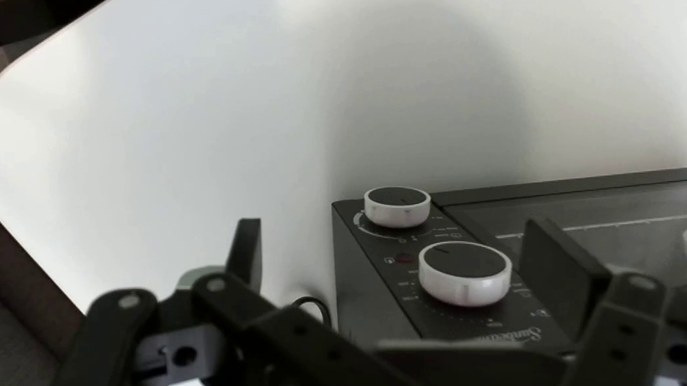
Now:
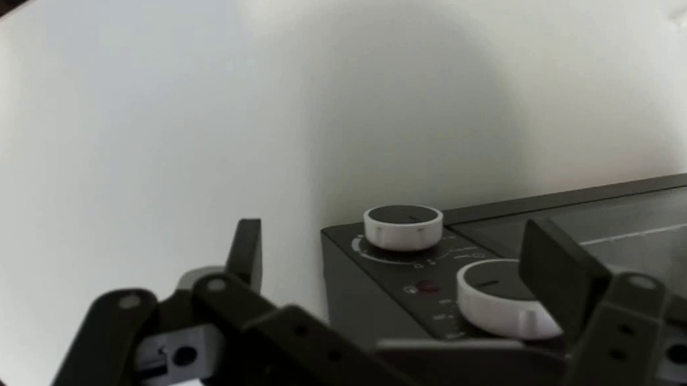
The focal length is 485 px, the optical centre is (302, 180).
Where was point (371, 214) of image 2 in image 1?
[370, 194]
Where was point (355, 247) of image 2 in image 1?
[356, 221]
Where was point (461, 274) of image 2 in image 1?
[423, 252]
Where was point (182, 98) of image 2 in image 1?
[221, 87]
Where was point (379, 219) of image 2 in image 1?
[375, 200]
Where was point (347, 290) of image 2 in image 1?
[347, 255]
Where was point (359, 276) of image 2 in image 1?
[354, 245]
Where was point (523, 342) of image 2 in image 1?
[459, 307]
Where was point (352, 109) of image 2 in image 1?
[367, 98]
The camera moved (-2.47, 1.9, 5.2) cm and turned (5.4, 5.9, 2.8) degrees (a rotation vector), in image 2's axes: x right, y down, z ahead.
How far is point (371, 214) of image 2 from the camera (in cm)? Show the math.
Match in image 1: (370, 194)
Lens distortion: small
With the camera's turn undone = (370, 194) rotated by (-5.4, -5.9, -2.8) degrees = (322, 238)
Disparity in x = 322 - 371 = -49 px
Pixels from centre = 322 - 302 = 20 px
Depth = (focal length * move right - pixels from centre * move ahead) / disparity = (485 * (-2.47) - 20 * 5.2) / (-49) = (-1197.95 - 104) / (-49) = -1301.95 / (-49) = 26.6 cm
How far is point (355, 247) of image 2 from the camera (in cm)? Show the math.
Match in image 1: (356, 221)
Lens distortion: small
With the camera's turn undone = (356, 221) rotated by (-5.4, -5.9, -2.8) degrees = (309, 266)
Disparity in x = 309 - 355 = -46 px
Pixels from centre = 309 - 302 = 7 px
Depth = (focal length * move right - pixels from centre * move ahead) / disparity = (485 * (-2.47) - 7 * 5.2) / (-46) = (-1197.95 - 36.4) / (-46) = -1234.35 / (-46) = 26.8 cm
